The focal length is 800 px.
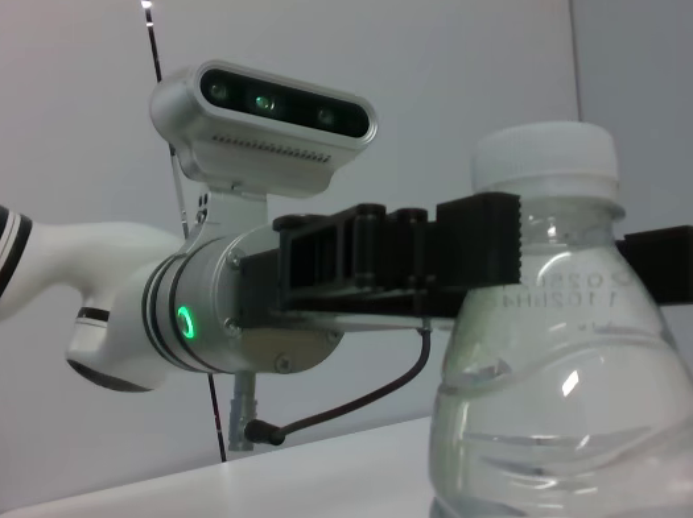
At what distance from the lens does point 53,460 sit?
73.0 cm

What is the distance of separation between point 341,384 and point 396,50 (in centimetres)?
32.8

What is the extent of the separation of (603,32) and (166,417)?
0.540m

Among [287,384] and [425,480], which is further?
[287,384]

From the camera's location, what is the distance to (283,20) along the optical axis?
0.723 m

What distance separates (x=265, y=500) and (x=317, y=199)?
0.273m

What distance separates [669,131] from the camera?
66.5 cm

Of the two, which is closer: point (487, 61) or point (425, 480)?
point (425, 480)

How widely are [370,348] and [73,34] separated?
15.47 inches

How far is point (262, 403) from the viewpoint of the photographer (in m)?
0.780

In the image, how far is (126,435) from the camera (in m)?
0.745

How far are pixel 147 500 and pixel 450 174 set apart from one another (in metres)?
0.407

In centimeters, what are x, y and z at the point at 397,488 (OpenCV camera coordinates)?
(4.2, 18.8, 66.0)

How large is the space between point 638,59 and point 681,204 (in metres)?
0.133

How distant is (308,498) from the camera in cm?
66.3

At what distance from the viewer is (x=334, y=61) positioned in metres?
0.738

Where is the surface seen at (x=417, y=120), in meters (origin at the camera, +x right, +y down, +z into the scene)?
(0.069, -0.133, 0.765)

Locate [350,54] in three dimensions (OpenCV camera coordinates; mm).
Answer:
(4, -190, 741)

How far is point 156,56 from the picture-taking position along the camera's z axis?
0.702m

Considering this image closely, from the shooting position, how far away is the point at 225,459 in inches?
30.57
